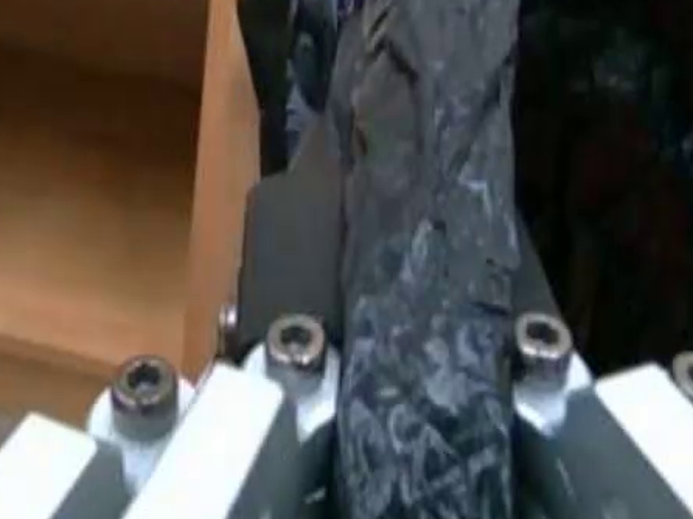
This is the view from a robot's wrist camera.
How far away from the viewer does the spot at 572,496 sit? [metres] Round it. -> 0.09
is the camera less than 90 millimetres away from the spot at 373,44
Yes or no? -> no
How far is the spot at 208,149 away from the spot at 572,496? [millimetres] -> 366
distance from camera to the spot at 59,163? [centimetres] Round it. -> 62
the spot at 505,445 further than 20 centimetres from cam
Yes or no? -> no
